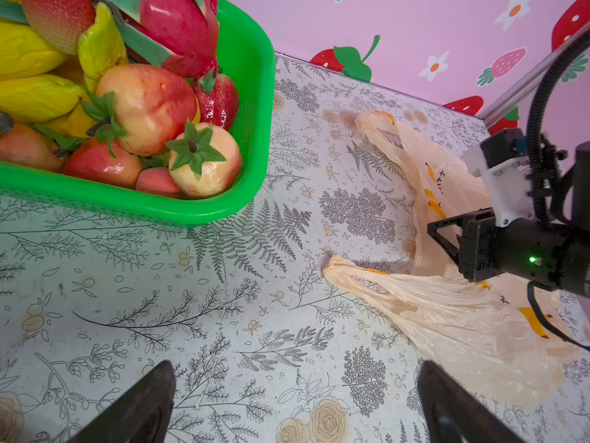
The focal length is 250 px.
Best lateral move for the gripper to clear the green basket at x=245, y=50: right.
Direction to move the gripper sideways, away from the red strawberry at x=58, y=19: right.
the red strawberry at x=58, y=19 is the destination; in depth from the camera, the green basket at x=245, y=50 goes closer
